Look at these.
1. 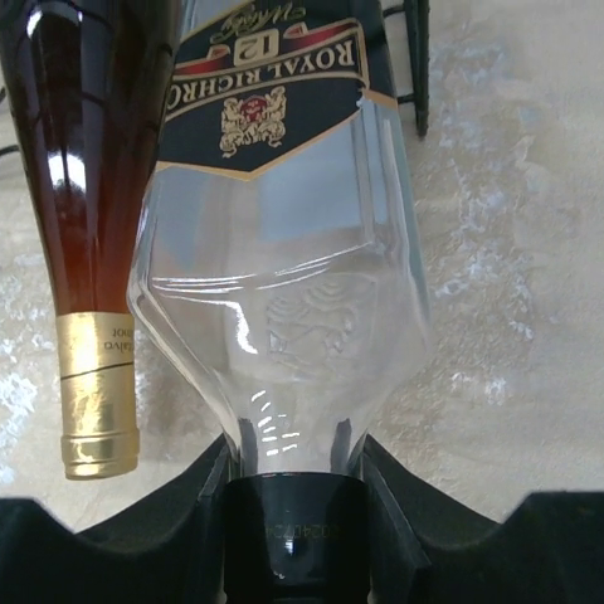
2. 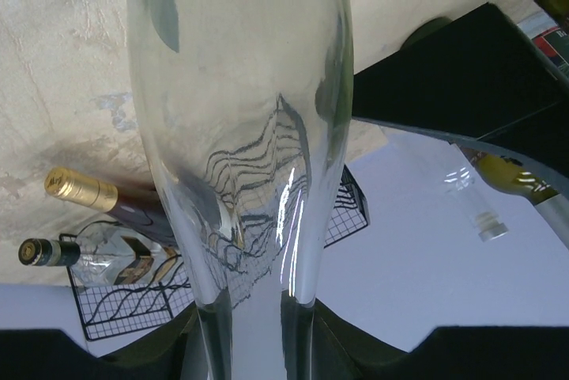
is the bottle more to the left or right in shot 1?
left
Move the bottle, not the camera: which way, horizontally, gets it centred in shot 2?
right
